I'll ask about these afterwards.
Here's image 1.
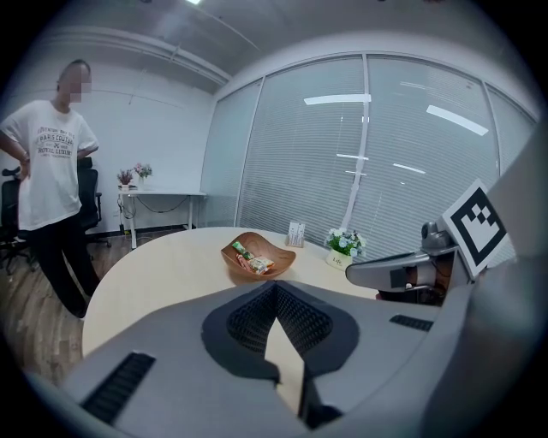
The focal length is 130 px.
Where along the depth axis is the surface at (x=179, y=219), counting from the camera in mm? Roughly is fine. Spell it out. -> one thousand nine hundred thirty-seven millimetres
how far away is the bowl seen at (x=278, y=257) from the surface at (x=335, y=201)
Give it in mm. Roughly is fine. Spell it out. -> six hundred four millimetres
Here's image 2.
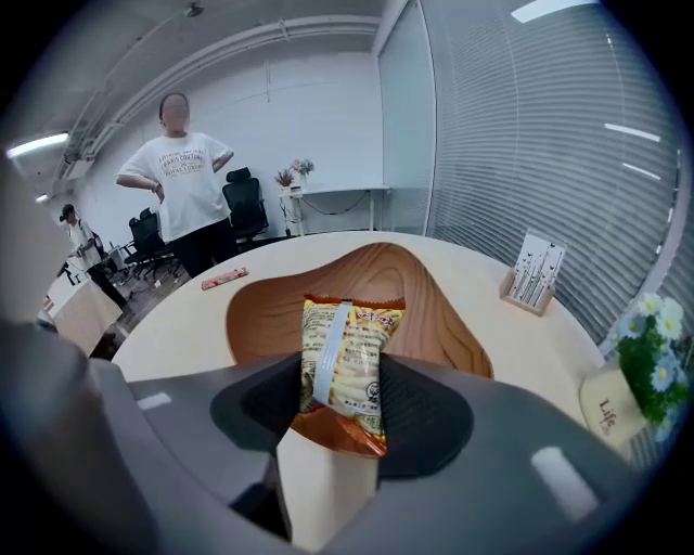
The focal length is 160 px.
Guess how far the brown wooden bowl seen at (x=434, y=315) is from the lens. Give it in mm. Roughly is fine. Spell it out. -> one hundred seventy-seven millimetres
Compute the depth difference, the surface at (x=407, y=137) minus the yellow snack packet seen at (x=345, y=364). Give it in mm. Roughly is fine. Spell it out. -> nine hundred fifty-two millimetres
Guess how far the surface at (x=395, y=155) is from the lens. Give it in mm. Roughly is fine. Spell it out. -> one thousand three hundred thirty-six millimetres
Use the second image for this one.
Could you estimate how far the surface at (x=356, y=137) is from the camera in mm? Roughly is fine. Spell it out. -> one thousand five hundred seventy-five millimetres
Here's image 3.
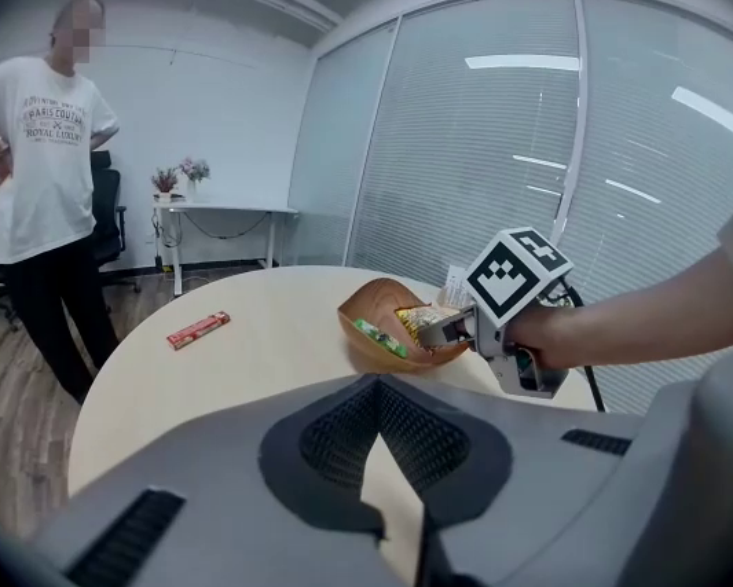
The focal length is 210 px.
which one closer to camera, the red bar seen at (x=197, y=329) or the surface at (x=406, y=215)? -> the red bar seen at (x=197, y=329)
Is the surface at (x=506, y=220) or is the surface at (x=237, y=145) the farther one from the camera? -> the surface at (x=237, y=145)
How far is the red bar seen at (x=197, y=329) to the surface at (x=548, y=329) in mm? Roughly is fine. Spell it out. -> four hundred sixty-eight millimetres
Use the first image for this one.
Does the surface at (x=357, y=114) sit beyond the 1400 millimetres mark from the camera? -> no
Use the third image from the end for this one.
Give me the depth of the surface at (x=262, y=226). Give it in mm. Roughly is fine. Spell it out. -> one thousand two hundred forty millimetres
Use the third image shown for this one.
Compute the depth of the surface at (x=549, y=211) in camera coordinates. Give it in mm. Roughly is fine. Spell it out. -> five hundred seventy-six millimetres
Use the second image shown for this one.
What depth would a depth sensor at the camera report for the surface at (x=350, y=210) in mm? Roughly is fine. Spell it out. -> two thousand seventy-nine millimetres
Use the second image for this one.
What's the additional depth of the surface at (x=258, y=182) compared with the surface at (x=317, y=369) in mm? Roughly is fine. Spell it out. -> one thousand seven hundred eighty-eight millimetres
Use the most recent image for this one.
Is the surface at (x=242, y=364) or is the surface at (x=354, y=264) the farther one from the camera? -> the surface at (x=354, y=264)
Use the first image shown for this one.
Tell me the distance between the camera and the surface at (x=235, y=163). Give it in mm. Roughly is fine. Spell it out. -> one thousand four hundred three millimetres
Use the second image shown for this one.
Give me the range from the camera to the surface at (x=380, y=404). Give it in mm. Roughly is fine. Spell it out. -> seventy-seven millimetres
